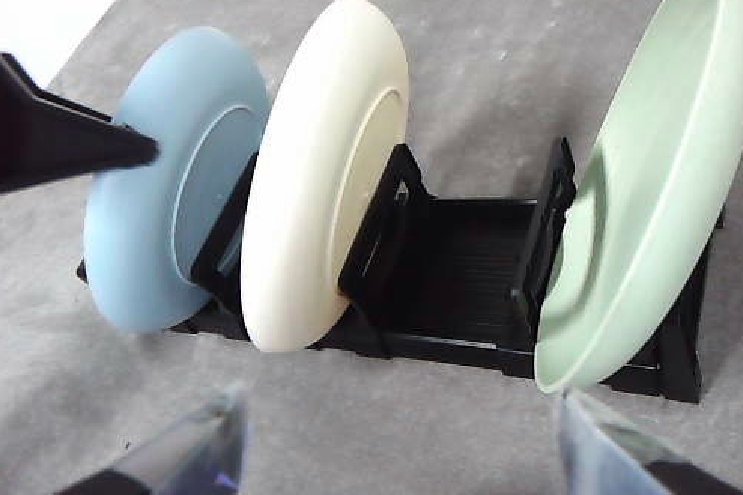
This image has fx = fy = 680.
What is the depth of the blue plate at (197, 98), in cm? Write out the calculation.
Physical size ≈ 19.1 cm
Opposite edges: (121, 329), (218, 31)
Size in the image = √((218 - 121)² + (329 - 31)²) = 313 px
Depth = focal length × physical size / size in the image = 680 × 19.1 / 313 = 41.5 cm
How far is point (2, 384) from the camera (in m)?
0.586
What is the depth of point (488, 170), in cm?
48.5
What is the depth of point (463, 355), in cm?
39.3
